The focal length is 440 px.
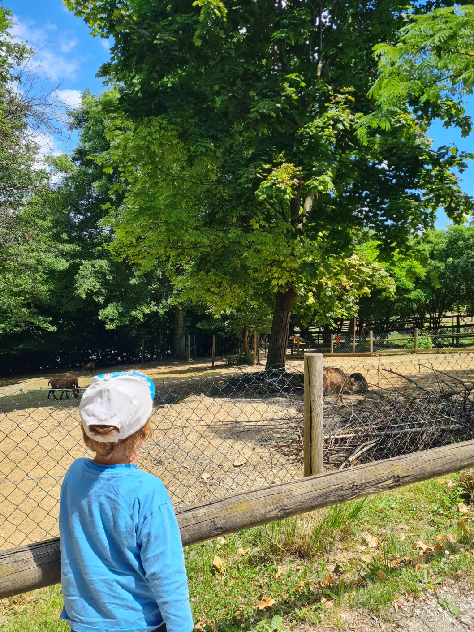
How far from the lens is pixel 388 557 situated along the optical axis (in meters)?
2.93

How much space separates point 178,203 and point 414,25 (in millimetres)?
6450

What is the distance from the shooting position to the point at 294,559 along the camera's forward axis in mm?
3008

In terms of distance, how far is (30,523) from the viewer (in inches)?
191

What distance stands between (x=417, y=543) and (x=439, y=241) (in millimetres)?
31012

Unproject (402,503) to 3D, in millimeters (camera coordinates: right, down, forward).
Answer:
(1424, 1615, 3818)

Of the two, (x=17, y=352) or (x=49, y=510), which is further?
(x=17, y=352)

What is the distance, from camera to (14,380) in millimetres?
21266

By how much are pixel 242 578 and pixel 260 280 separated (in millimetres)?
9462

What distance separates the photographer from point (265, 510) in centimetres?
241

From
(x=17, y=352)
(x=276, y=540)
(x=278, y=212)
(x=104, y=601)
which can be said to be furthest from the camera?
(x=17, y=352)

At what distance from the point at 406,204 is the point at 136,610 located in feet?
32.7

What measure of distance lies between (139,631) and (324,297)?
13.7 meters

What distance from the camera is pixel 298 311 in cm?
1599

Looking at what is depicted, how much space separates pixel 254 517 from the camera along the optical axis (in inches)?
93.5

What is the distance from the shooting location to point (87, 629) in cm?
147

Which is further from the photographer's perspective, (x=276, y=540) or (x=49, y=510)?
(x=49, y=510)

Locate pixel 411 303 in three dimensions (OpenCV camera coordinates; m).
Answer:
(12.92, -0.96, 32.88)

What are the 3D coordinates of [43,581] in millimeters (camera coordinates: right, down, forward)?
(-819, 1121, 1872)

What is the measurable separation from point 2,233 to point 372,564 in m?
10.4

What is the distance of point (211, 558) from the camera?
300 centimetres

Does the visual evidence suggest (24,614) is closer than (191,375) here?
Yes

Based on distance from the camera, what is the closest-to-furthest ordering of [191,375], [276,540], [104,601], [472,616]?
[104,601], [472,616], [276,540], [191,375]
